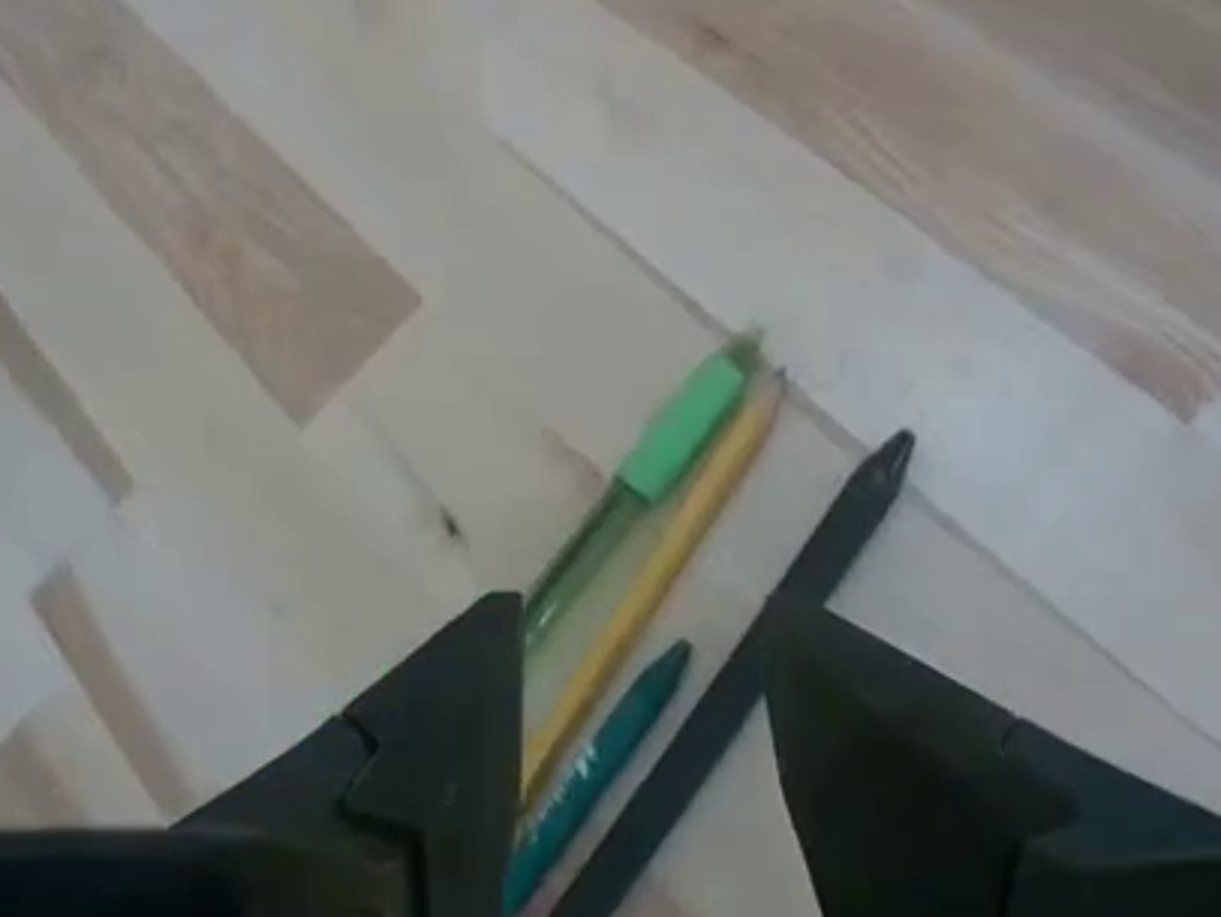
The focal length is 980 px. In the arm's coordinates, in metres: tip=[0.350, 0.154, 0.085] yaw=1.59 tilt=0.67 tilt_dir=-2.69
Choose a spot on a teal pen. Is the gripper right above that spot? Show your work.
Teal pen: pixel (596, 744)
Going straight down, the gripper lands at: (757, 667)
Offset right in the image ≈ -0.033 m
Offset up in the image ≈ -0.015 m
Image right, in the arm's axes = (cos(yaw), sin(yaw)) = (cos(1.59), sin(1.59)) = (-0.019, 1.000)
Image up, in the arm's axes = (-sin(yaw), cos(yaw)) = (-1.000, -0.019)
Move = offset right × image right + offset up × image up = -0.033 × (-0.019, 1.000) + (-0.015) × (-1.000, -0.019) = (0.016, -0.033) m
Goal = tip + move = (0.350, 0.154) + (0.016, -0.033) = (0.366, 0.121) m
Distance to move = √(0.016² + (-0.033)²) = 0.037 m
Lined up (within 0.02 m)? 0.037 ≥ 0.02, so no
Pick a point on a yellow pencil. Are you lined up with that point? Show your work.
Yellow pencil: pixel (648, 584)
Going straight down, the gripper lands at: (757, 667)
Offset right in the image ≈ -0.023 m
Offset up in the image ≈ 0.017 m
Image right, in the arm's axes = (cos(yaw), sin(yaw)) = (cos(1.59), sin(1.59)) = (-0.019, 1.000)
Image up, in the arm's axes = (-sin(yaw), cos(yaw)) = (-1.000, -0.019)
Move = offset right × image right + offset up × image up = -0.023 × (-0.019, 1.000) + 0.017 × (-1.000, -0.019) = (-0.017, -0.023) m
Goal = tip + move = (0.350, 0.154) + (-0.017, -0.023) = (0.333, 0.131) m
Distance to move = √((-0.017)² + (-0.023)²) = 0.029 m
Lined up (within 0.02 m)? 0.029 ≥ 0.02, so no
